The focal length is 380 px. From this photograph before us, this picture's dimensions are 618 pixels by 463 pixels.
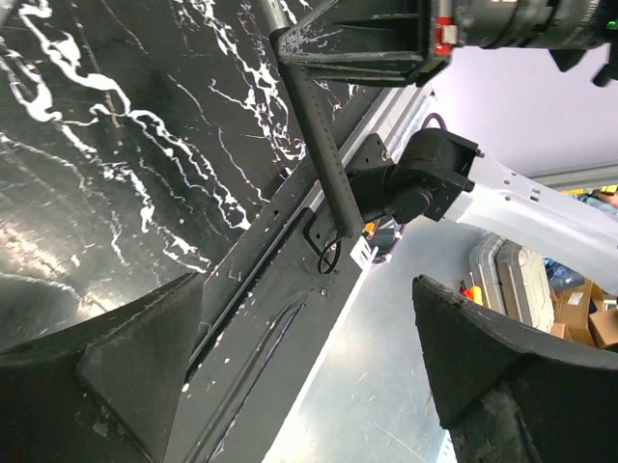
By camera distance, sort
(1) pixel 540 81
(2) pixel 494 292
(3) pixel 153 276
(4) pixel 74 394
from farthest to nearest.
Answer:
(2) pixel 494 292 → (1) pixel 540 81 → (3) pixel 153 276 → (4) pixel 74 394

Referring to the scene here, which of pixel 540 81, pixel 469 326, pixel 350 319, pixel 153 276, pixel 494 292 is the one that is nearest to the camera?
pixel 469 326

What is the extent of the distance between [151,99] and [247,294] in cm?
19.4

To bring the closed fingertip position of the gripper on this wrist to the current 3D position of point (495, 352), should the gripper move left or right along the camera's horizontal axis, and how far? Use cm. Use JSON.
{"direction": "right", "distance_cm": 4.3}

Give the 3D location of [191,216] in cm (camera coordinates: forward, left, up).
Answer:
(33.1, 10.5, 1.6)

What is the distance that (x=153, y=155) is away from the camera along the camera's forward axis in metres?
0.310

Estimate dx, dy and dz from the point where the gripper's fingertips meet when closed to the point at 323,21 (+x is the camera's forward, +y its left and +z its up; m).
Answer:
(0.061, -0.009, 0.139)

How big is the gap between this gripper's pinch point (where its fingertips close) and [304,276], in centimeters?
26.9

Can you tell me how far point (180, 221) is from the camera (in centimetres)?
32.4

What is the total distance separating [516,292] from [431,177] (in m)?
0.417

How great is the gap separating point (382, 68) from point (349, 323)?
0.321 meters

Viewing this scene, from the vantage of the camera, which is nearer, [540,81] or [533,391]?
[533,391]

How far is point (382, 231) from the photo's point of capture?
52.4 centimetres

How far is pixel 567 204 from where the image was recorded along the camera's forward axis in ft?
1.181

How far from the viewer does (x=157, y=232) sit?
1.016ft

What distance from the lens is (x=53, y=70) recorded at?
0.264 m

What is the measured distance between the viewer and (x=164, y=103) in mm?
320

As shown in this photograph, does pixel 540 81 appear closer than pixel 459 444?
No

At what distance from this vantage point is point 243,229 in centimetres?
36.9

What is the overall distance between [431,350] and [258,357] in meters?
0.273

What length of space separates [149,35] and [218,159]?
0.116 metres

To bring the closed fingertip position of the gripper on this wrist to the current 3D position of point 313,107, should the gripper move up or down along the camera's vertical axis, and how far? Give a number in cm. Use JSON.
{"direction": "up", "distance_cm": 9.4}

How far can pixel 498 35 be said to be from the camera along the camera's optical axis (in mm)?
221

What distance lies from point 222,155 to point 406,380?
0.406m

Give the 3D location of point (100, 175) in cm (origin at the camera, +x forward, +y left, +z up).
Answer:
(28.2, 15.8, 4.5)

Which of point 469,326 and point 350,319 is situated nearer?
point 469,326

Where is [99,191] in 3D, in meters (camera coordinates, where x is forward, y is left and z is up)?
(0.281, 0.158, 0.033)
